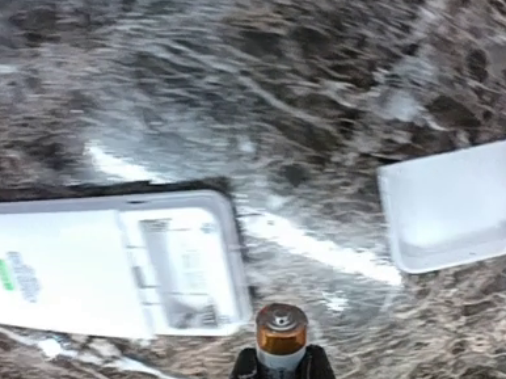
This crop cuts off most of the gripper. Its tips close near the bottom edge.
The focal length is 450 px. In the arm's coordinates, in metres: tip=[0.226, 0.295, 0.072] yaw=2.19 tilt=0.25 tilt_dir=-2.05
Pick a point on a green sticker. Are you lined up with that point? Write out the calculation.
Green sticker: pixel (0, 266)
Where the gripper would land: (280, 365)
Gap right in the image ≈ -0.122 m
Gap up in the image ≈ -0.014 m (measured in the arm's xy plane; from this camera angle, the point appears above the landing spot)
Image right, in the arm's axes = (cos(yaw), sin(yaw)) = (cos(2.19), sin(2.19)) = (-0.580, 0.814)
Image up, in the arm's axes = (-sin(yaw), cos(yaw)) = (-0.814, -0.580)
Move = gap right × image right + gap up × image up = -0.122 × (-0.580, 0.814) + (-0.014) × (-0.814, -0.580) = (0.082, -0.091) m
Target = tip + move = (0.226, 0.295) + (0.082, -0.091) = (0.308, 0.204) m
Distance to move = √(0.082² + (-0.091)²) = 0.122 m
Lined up (within 0.02 m)? 0.122 ≥ 0.02, so no
